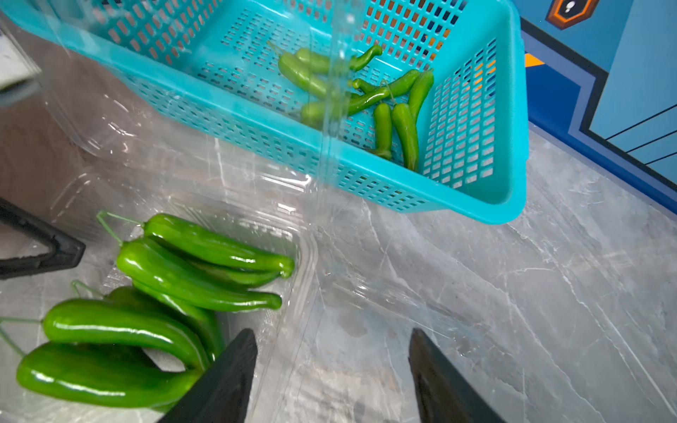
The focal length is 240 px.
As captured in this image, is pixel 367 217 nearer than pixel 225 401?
No

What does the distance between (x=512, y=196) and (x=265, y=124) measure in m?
0.17

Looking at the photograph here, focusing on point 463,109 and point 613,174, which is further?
point 613,174

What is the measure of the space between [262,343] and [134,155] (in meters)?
0.20

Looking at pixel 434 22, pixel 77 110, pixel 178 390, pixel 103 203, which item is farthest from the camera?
pixel 434 22

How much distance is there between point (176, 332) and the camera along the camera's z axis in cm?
14.8

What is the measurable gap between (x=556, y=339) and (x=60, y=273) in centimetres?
46.7

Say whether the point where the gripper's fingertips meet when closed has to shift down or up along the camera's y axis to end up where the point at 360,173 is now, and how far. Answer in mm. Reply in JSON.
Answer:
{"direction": "up", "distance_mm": 72}

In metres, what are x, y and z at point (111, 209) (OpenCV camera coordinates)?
(-0.189, 0.002, 0.204)

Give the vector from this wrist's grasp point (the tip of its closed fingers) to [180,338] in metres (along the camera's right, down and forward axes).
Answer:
(-0.095, 0.026, 0.053)

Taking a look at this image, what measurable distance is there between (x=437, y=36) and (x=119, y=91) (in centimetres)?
35.8

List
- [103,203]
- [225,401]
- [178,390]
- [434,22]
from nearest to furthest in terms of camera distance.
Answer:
[225,401], [178,390], [103,203], [434,22]

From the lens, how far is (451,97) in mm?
278

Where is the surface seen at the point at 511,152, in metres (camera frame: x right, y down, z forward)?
(0.134, -0.038, 0.176)

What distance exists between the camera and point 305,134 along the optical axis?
0.16 m

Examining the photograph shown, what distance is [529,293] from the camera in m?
0.27

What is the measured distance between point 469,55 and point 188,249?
1.138ft

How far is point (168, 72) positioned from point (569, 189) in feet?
1.59

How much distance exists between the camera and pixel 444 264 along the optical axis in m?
0.26

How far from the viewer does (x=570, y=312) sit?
0.27 m

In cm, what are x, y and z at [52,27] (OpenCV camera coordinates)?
(-18.2, -10.9, 15.5)

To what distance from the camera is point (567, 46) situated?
309mm

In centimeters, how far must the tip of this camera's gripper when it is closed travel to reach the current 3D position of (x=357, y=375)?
14.0

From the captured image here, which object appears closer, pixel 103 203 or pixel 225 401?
pixel 225 401

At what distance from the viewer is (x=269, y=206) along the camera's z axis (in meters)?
0.23

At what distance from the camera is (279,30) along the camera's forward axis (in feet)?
1.01

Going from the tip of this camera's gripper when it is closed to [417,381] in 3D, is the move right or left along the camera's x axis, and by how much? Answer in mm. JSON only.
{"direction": "right", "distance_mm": 31}
